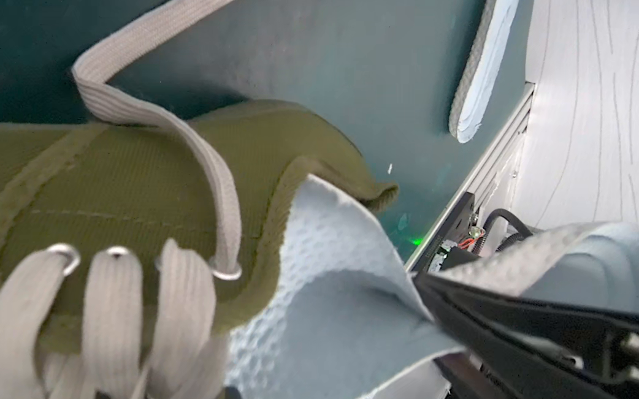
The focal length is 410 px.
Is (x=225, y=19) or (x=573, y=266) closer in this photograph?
(x=225, y=19)

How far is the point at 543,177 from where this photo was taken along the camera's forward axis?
0.762 metres

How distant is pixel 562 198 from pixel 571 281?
0.620 metres

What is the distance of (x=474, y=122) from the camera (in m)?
0.461

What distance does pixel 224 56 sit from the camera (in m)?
0.179

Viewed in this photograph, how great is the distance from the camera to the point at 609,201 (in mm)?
738

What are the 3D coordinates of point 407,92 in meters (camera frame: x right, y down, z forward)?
(0.063, -0.078, 0.345)

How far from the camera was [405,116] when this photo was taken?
356 millimetres

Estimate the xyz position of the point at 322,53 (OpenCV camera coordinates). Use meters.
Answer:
(0.000, -0.078, 0.239)

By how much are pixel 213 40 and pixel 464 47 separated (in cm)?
30.0

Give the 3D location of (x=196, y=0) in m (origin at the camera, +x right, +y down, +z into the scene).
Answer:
(-0.049, -0.075, 0.156)

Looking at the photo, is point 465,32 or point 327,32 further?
point 465,32

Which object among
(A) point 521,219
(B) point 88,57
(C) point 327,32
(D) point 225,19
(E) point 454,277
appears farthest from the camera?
(A) point 521,219

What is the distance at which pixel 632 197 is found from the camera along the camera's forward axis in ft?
2.348

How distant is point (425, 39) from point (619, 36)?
35.5 cm

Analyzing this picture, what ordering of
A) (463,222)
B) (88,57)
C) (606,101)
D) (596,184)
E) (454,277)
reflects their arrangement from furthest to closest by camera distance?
(596,184) > (606,101) > (463,222) > (454,277) > (88,57)

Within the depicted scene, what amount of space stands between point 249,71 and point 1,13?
0.110m

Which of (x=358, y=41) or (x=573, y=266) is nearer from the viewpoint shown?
(x=573, y=266)

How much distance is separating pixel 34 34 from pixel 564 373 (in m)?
0.208

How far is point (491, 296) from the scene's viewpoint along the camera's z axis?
0.616 ft

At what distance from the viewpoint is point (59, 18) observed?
115 mm

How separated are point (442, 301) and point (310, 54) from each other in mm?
132

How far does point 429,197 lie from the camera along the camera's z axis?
18.45 inches
